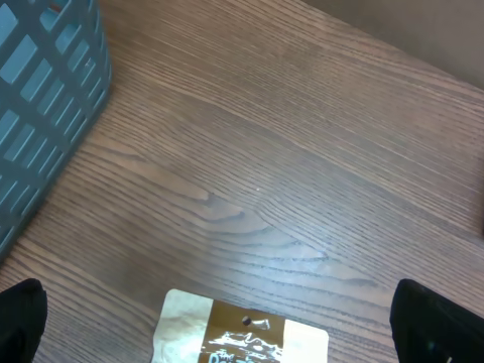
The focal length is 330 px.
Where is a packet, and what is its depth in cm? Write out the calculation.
Location: (211, 332)
Edge pixels: (157, 326), (310, 326)
Apparent size = 310 - 157 = 153 px
Actual size ~ 14.1 cm
Distance from the camera = focal length * actual size / apparent size = 330 * 14.1 / 153 = 30.4 cm
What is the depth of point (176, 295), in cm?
30.6
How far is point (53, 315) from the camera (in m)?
0.30
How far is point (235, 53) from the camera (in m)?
0.36
